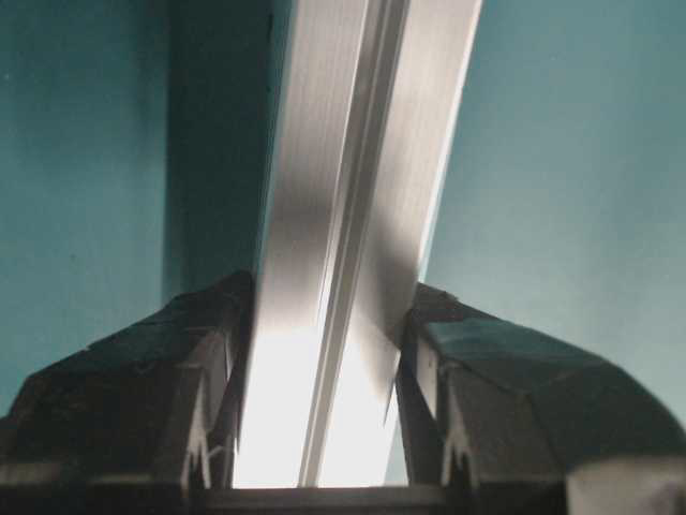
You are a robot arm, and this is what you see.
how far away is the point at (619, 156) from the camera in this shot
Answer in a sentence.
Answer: Relative to the camera, the point at (619, 156) sits at a depth of 7.2 inches.
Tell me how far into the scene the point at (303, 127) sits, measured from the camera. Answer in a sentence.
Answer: The point at (303, 127) has a depth from the camera of 4.6 inches.
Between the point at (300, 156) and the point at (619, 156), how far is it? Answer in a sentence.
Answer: distance from the point at (619, 156) to the point at (300, 156) is roughly 4.1 inches
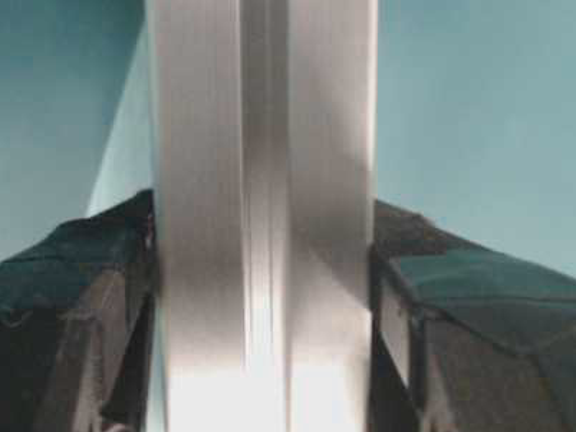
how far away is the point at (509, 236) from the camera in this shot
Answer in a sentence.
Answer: Relative to the camera, the point at (509, 236) sits at a depth of 7.5 inches.
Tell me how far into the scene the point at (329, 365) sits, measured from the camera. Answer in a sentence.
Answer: The point at (329, 365) has a depth from the camera of 5.1 inches.
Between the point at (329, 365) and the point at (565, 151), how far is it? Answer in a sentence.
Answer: distance from the point at (565, 151) to the point at (329, 365) is roughly 3.2 inches
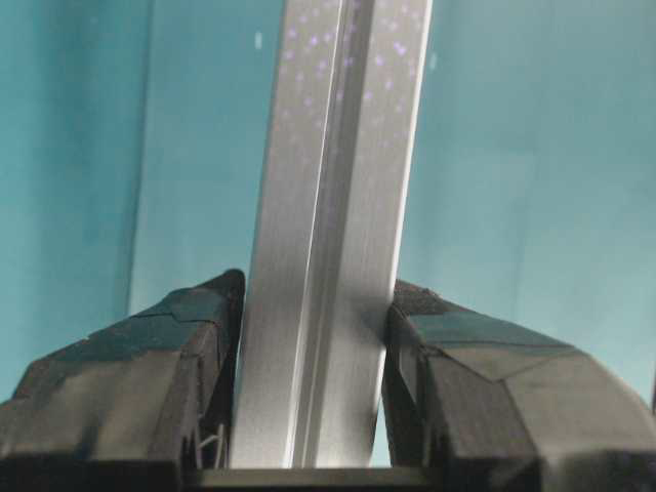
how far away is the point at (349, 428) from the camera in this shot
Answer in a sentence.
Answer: Relative to the camera, the point at (349, 428) sits at a depth of 5.1 inches.
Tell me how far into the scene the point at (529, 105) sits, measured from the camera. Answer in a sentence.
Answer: The point at (529, 105) has a depth from the camera of 21.3 inches.
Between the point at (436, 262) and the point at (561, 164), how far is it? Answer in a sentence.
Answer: distance from the point at (561, 164) to the point at (436, 262) is roughly 5.2 inches
